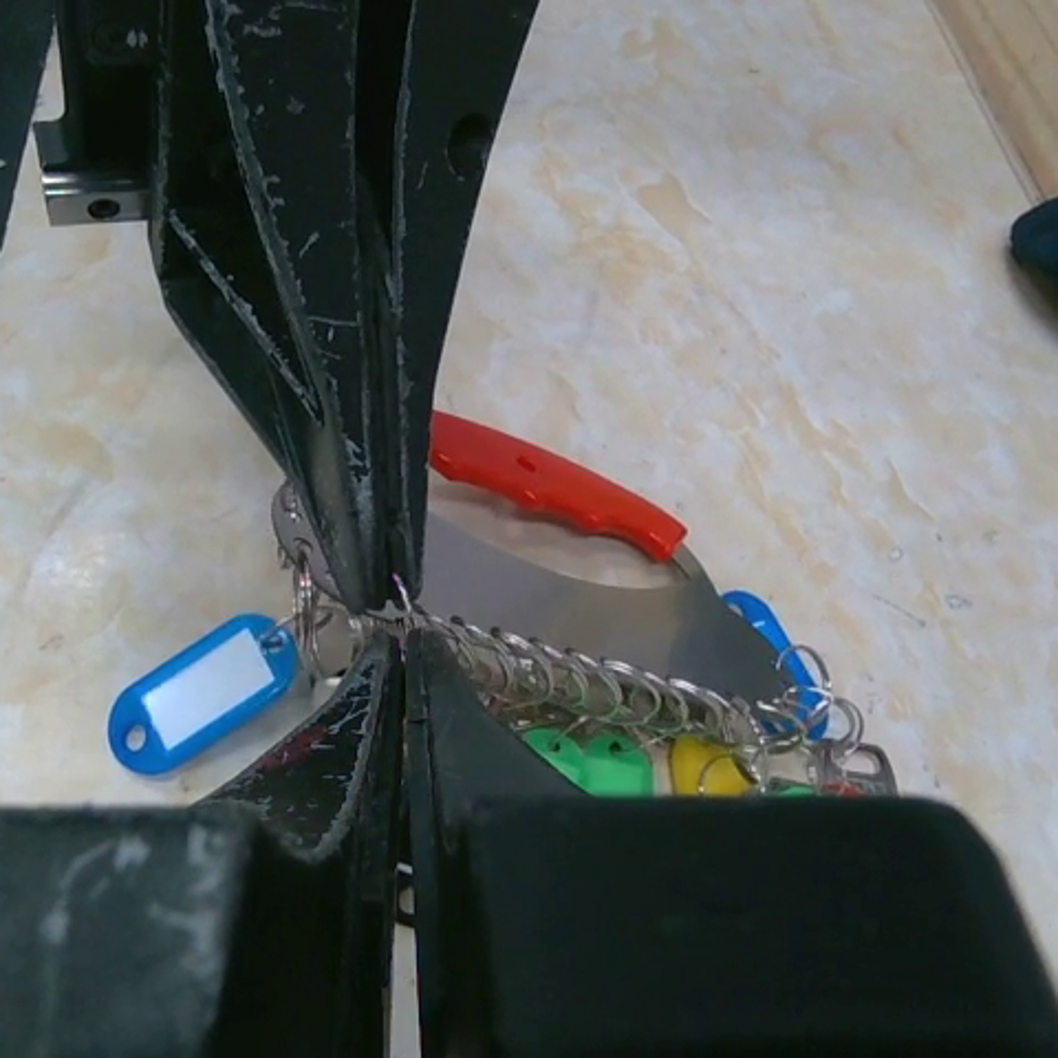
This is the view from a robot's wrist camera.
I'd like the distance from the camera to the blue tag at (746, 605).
10.0 inches

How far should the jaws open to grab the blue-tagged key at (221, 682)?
0.8 inches

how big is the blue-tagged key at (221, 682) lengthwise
1.8 inches

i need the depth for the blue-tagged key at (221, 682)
7.6 inches

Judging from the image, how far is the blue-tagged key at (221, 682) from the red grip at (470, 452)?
3.8 inches

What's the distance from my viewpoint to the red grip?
9.8 inches

